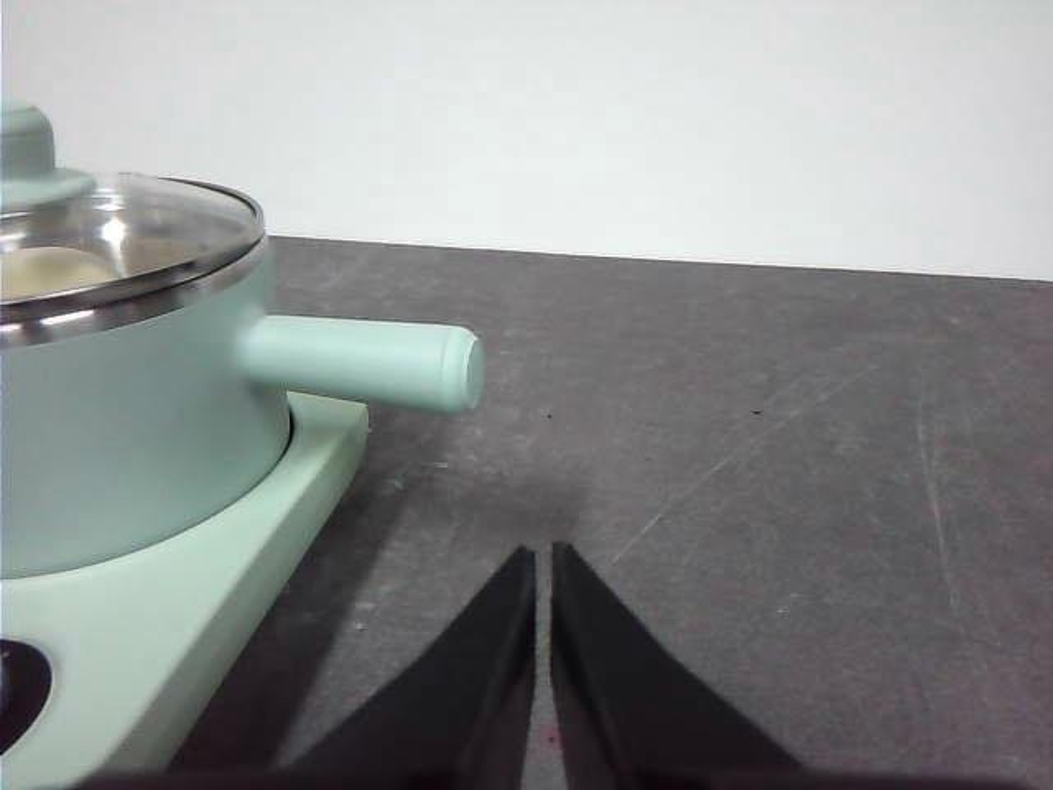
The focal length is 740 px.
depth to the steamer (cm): 23.4
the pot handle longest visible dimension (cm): 8.5
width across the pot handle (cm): 2.9
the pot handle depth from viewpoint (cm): 25.3
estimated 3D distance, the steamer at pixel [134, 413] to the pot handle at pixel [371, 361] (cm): 7.4
